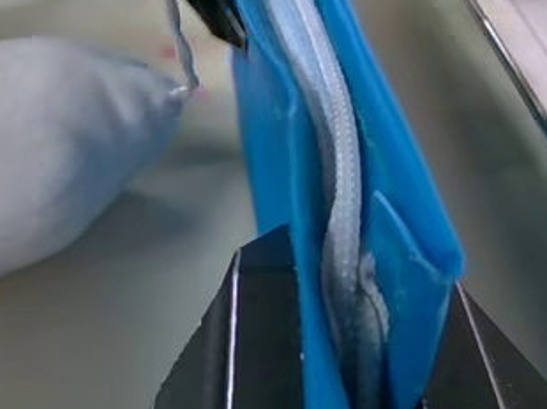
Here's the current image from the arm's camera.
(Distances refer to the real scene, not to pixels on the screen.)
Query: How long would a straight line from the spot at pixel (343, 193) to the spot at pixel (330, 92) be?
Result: Estimated: 0.6 inches.
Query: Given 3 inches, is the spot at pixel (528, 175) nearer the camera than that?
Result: no
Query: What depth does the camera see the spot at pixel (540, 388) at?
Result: 2.6 inches.
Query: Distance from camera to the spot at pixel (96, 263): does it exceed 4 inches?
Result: yes
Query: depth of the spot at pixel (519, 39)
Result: 7.5 inches from the camera.
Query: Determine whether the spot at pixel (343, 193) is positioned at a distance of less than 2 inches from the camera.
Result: no
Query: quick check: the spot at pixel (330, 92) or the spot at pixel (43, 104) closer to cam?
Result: The spot at pixel (330, 92) is closer.
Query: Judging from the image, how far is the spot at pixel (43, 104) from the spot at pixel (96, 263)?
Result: Somewhere around 1.8 inches.
